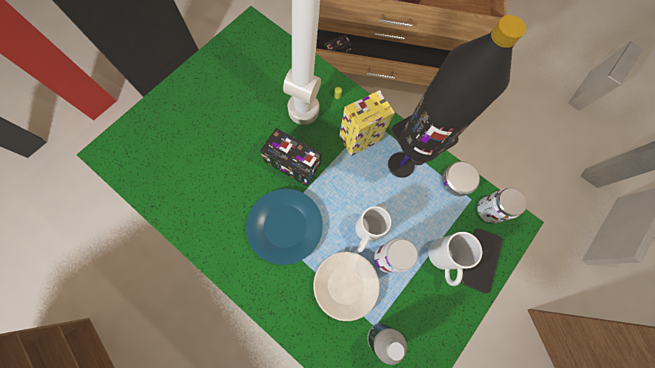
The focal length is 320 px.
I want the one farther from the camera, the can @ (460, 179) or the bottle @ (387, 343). the can
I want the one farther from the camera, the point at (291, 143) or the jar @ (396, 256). the point at (291, 143)
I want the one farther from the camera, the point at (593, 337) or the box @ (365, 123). the point at (593, 337)
